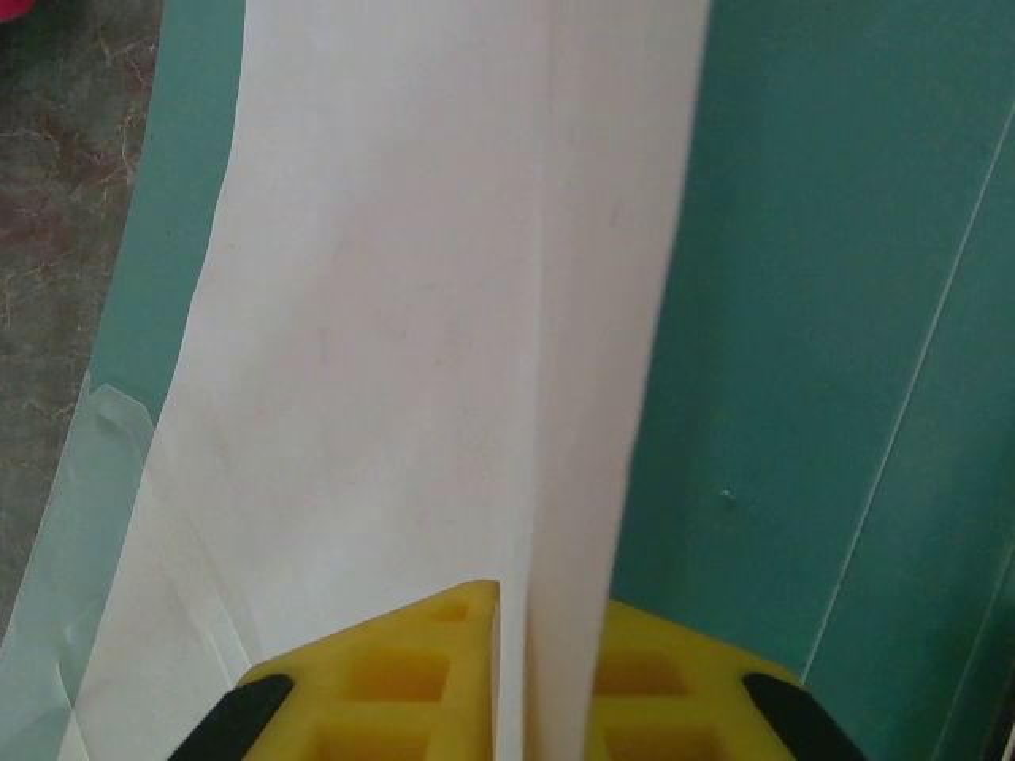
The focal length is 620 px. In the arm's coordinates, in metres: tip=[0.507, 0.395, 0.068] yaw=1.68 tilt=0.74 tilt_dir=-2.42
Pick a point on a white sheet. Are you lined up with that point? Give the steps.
White sheet: pixel (397, 317)
Where the gripper would land, going straight down: (599, 571)
Offset right in the image ≈ -0.050 m
Offset up in the image ≈ 0.058 m
Image right, in the arm's axes = (cos(yaw), sin(yaw)) = (cos(1.68), sin(1.68)) = (-0.109, 0.994)
Image up, in the arm's axes = (-sin(yaw), cos(yaw)) = (-0.994, -0.109)
Move = offset right · image right + offset up · image up = -0.050 · (-0.109, 0.994) + 0.058 · (-0.994, -0.109) = (-0.052, -0.056) m
Goal = tip + move = (0.507, 0.395) + (-0.052, -0.056) = (0.455, 0.339) m
Distance to move = √((-0.052)² + (-0.056)²) = 0.076 m
Lined up (within 0.02 m)? 0.076 ≥ 0.02, so no
